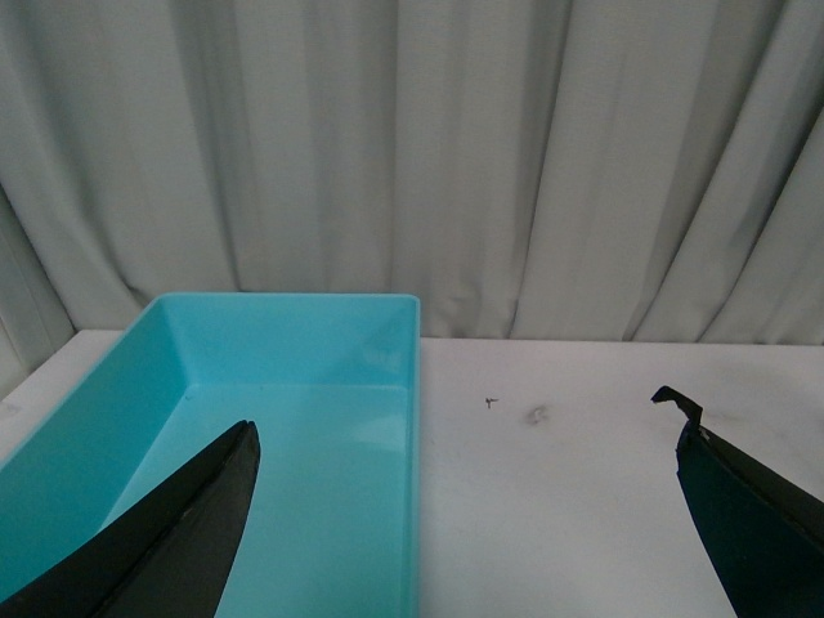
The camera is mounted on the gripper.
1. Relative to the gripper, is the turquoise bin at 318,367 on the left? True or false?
true
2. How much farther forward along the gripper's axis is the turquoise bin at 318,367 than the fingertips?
Around 33.9 cm to go.
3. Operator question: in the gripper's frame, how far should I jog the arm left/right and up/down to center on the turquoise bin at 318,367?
It's 10.0 cm left and 23.0 cm down in the gripper's frame.
